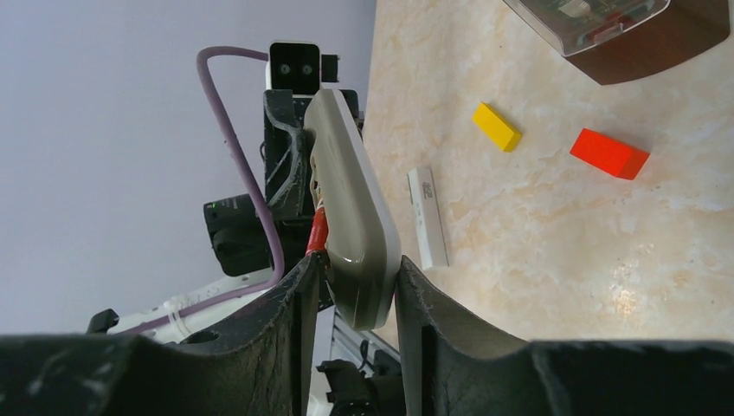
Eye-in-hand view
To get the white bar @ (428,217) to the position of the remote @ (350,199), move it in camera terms 9 cm to the left, 1 cm up and 40 cm back.
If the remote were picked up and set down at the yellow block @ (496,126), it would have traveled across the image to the right.
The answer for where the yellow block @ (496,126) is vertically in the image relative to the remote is up.
